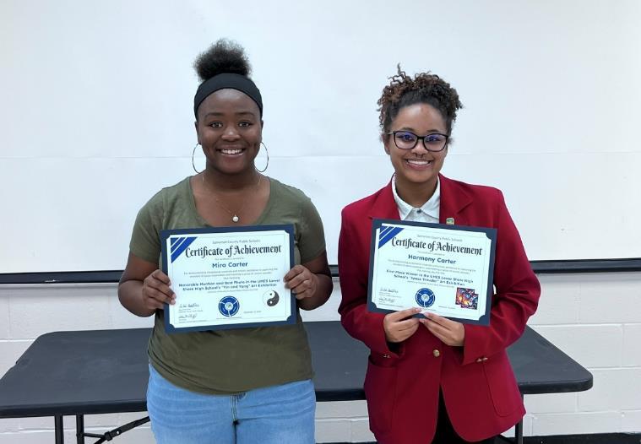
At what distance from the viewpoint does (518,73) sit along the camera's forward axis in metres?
2.54

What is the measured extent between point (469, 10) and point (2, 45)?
2173 millimetres

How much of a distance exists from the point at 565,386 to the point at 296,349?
1.12 m

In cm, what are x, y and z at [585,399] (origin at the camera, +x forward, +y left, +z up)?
(286, -146, -98)

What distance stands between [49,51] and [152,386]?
5.76ft

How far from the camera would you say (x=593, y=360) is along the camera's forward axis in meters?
2.80

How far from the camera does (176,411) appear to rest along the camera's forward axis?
132 cm

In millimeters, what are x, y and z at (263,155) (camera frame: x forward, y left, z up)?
(2500, 272, 319)

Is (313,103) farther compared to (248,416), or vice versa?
(313,103)

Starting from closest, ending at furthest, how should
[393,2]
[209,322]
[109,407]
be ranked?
[209,322] → [109,407] → [393,2]

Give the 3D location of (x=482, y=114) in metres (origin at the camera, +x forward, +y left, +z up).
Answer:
(2.56, -0.80, 0.53)

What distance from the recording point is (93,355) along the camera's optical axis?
2201mm

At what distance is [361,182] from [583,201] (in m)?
1.14

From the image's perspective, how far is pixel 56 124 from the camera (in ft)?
7.92

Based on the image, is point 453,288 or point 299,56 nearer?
point 453,288

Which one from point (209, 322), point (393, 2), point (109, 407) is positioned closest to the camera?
point (209, 322)

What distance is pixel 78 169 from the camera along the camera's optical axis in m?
2.45

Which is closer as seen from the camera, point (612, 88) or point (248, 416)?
point (248, 416)

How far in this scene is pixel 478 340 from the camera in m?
1.32

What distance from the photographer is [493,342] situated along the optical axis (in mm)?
1344

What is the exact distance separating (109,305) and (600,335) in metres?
2.55

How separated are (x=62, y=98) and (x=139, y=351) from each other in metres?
1.21

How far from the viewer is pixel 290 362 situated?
1.38m
